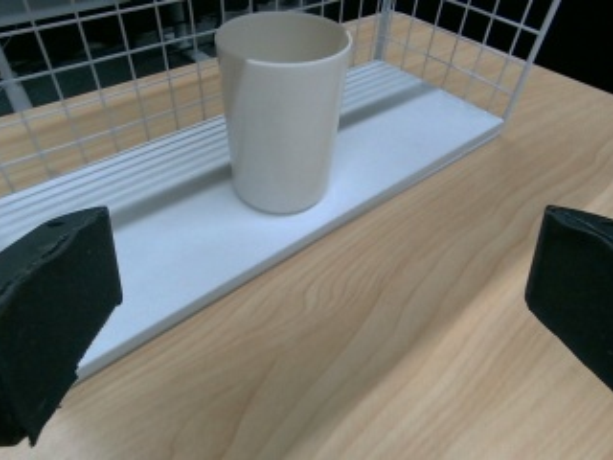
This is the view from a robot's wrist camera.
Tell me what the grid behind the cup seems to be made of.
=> It seems to be made of thin metal wire with a white or pale grey finish.
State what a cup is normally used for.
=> It is normally used for holding drinks.
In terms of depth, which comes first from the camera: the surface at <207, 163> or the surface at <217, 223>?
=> The surface at <217, 223>, it seems.
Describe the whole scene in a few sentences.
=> A plain off-white cup stands on a white, partly ribbed shelf with a wire grid along its back and far end. The shelf rests on a light surface with a wood-grain pattern. Two dark gripper fingers show at the left and right edges of the view.
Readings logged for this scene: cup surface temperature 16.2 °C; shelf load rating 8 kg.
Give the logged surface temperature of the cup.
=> 16.2 °C
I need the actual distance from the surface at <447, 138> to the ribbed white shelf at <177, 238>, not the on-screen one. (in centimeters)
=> Best guess: 23.2 cm.
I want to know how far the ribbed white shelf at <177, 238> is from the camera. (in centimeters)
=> It's roughly 25.0 cm from the lens.
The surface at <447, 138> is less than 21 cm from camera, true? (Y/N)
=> N
